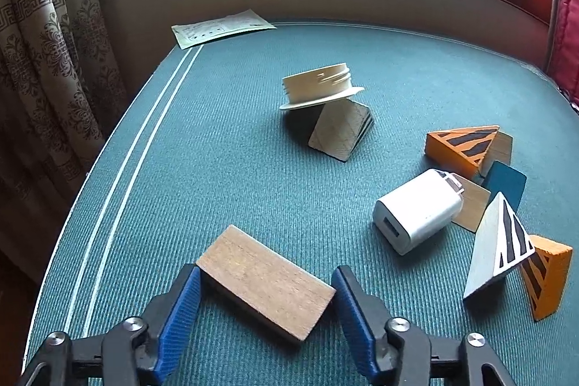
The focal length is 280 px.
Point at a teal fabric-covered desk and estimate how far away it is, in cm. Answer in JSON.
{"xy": [219, 171], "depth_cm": 17.7}
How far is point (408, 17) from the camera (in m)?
0.41
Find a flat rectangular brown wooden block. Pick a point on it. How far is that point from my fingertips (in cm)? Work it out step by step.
Where the fingertips would meet: at (264, 268), depth: about 13.1 cm
Flat rectangular brown wooden block: at (265, 283), depth: about 11.3 cm
Ahead = object depth - fingertip depth = 11.3 - 13.1 = -1.8 cm
Right of the fingertips: about 0.1 cm
Down from the fingertips: about 0.2 cm
Straight-line distance = sqrt(ahead^2 + right^2 + down^2) = sqrt((-1.8)^2 + 0.1^2 + 0.2^2) = 1.8 cm
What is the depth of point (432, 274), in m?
0.12
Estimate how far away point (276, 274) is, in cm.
11.5
